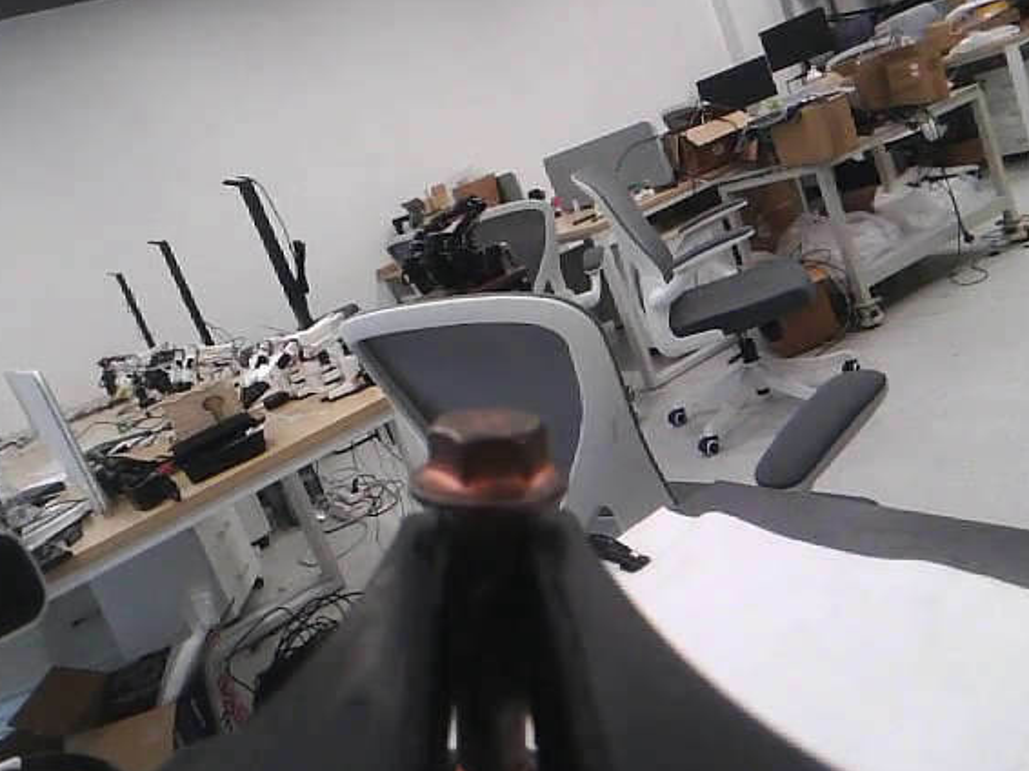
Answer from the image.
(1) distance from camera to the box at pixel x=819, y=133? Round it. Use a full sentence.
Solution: In camera coordinates, the box at pixel x=819, y=133 has a depth of 3.2 m.
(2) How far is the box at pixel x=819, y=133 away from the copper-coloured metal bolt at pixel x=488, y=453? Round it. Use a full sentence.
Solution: The vector from the box at pixel x=819, y=133 to the copper-coloured metal bolt at pixel x=488, y=453 has a length of 3.3 m.
